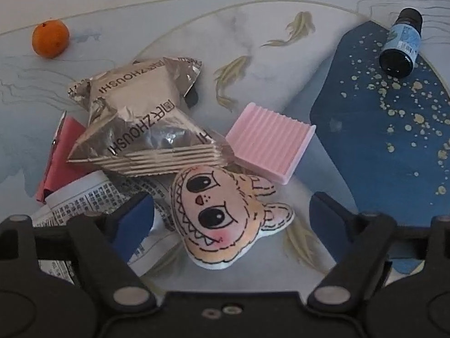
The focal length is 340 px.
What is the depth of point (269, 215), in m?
0.15
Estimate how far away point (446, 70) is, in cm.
21.6
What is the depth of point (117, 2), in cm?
32.3
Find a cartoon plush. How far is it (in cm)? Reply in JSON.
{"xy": [229, 216], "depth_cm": 13.3}
